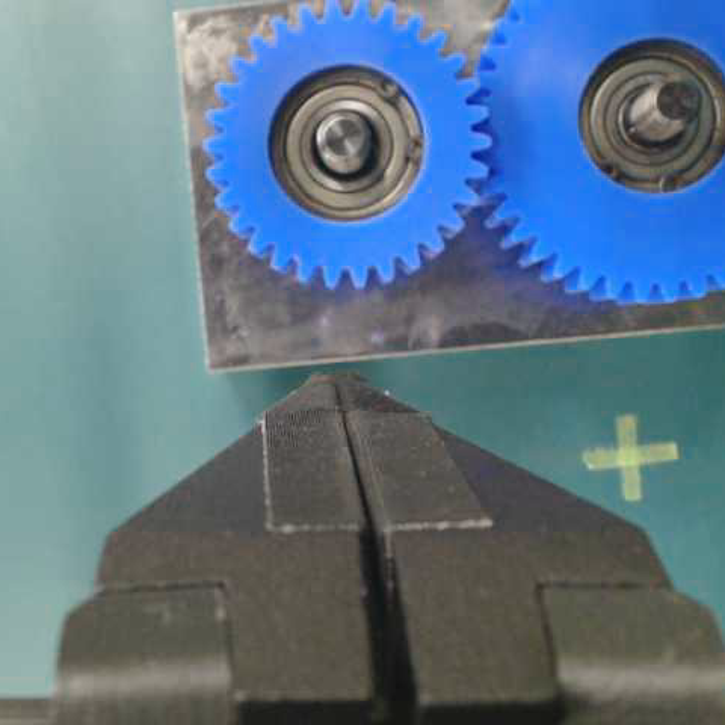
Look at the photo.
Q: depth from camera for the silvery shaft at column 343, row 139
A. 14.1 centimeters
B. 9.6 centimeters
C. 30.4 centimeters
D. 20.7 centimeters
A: D
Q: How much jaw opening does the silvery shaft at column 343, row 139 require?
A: 1.2 centimeters.
